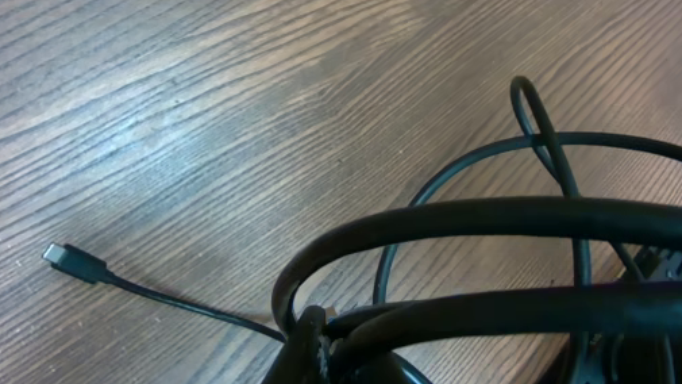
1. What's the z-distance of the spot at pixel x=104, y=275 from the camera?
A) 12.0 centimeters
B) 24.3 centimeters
B) 24.3 centimeters
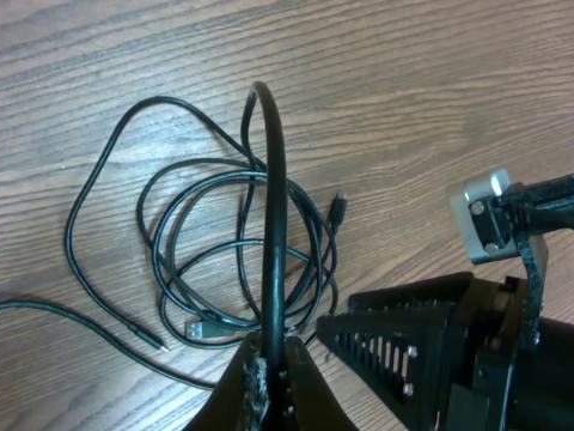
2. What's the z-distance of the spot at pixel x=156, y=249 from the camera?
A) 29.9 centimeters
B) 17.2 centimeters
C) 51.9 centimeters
A) 29.9 centimeters
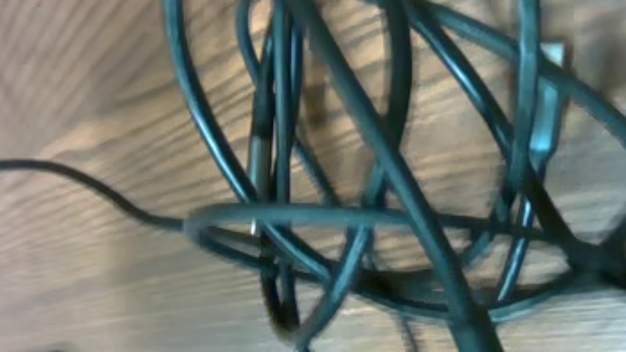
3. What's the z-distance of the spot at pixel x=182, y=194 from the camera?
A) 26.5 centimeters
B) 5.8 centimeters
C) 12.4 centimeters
A) 26.5 centimeters
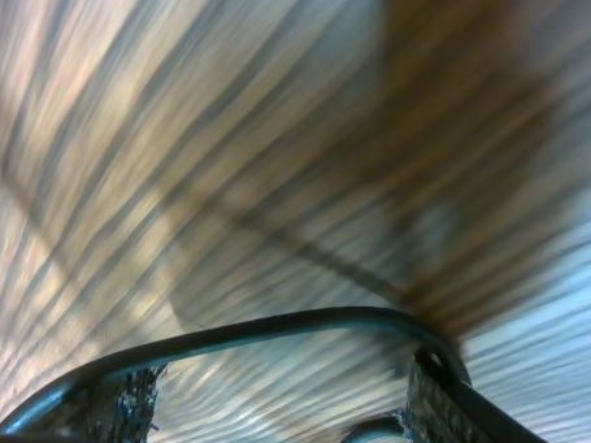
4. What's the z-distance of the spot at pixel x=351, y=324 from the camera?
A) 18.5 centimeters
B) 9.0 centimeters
B) 9.0 centimeters
